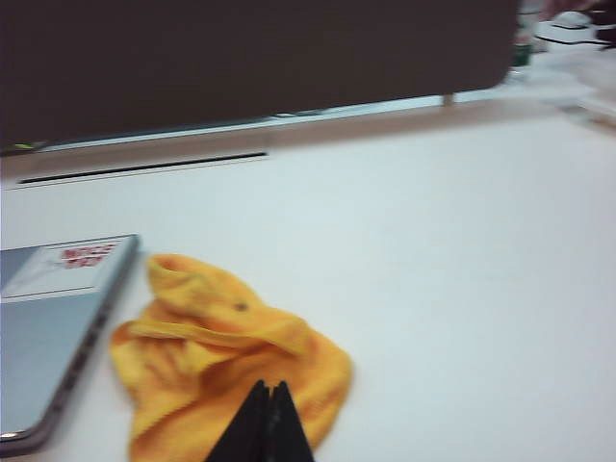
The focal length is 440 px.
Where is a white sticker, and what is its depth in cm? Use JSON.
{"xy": [75, 258], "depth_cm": 41.7}
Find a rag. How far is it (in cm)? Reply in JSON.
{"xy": [221, 372], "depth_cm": 27.7}
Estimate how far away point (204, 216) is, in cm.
50.5
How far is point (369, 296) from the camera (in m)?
0.358
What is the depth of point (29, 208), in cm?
56.6
